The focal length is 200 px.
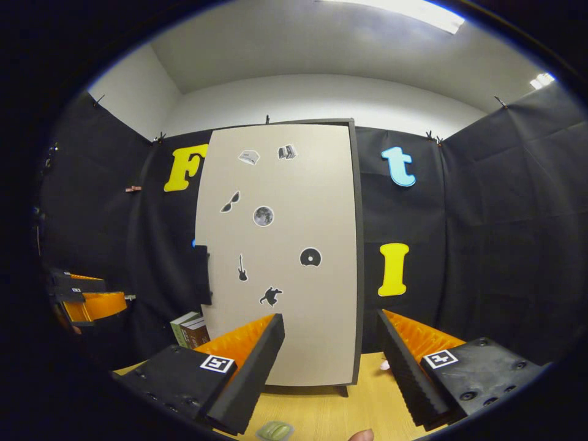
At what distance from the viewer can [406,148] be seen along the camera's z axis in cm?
95.1

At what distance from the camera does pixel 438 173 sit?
92.1cm

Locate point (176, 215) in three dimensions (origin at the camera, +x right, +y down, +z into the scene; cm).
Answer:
(-59.3, -3.3, 86.2)

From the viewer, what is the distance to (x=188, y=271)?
2.735ft

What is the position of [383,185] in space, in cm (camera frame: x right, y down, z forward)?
(46.0, -21.2, 92.7)

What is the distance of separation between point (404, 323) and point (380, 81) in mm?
1787

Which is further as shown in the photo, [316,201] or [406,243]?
[406,243]

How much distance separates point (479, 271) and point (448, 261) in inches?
9.71

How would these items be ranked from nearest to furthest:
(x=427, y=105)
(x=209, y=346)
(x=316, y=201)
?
(x=209, y=346)
(x=316, y=201)
(x=427, y=105)

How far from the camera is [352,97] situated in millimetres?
1083

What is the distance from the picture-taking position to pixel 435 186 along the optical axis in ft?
2.986

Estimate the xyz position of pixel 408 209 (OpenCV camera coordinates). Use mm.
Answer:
(604, -73, 917)

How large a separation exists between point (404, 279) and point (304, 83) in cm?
159.6

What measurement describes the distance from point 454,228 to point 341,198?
0.888 m

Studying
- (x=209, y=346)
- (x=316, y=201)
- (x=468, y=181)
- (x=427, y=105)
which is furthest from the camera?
(x=427, y=105)

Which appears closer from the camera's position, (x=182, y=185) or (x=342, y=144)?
(x=342, y=144)

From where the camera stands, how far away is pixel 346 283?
0.388m

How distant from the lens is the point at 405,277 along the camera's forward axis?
34.88 inches

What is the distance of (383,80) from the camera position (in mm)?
1096

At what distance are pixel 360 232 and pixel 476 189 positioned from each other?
83.0 centimetres

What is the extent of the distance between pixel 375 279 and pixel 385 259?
0.429ft

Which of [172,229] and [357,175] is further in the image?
[172,229]

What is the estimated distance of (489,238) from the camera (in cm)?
57.0
